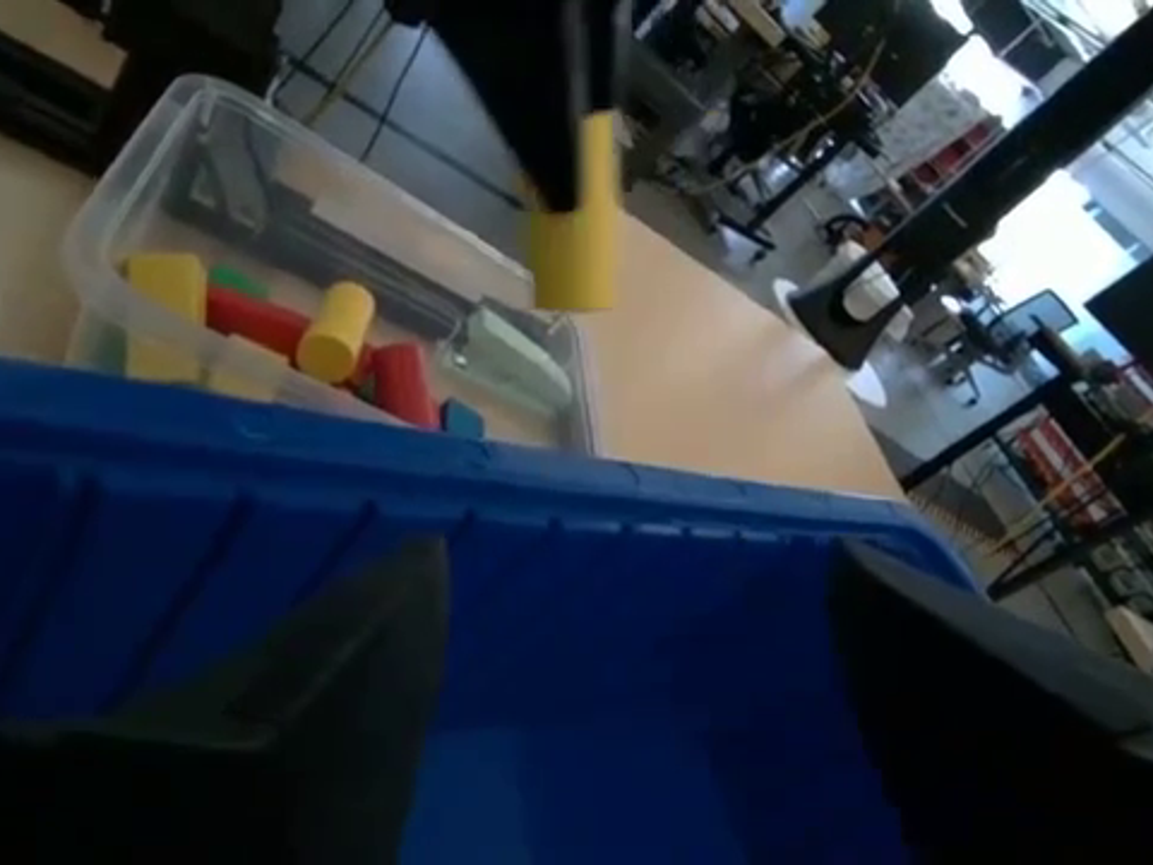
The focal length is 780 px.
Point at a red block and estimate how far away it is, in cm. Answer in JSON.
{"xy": [243, 315], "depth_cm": 40.6}
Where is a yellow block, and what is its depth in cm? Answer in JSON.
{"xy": [572, 239], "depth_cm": 25.0}
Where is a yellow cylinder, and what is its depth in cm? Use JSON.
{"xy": [339, 327], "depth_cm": 41.0}
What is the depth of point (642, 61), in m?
2.431
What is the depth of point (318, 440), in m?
0.196
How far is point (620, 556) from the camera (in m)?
0.286
